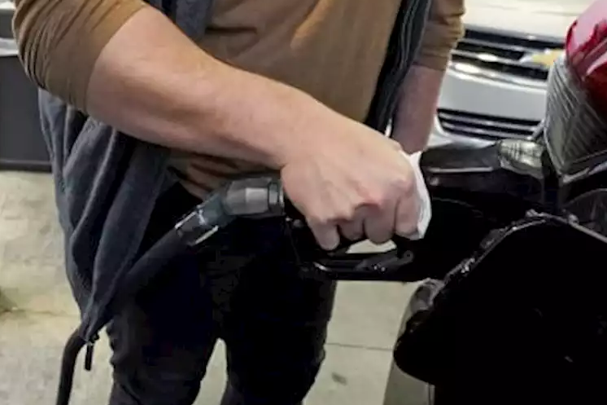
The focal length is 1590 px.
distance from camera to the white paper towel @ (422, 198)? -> 6.0 feet
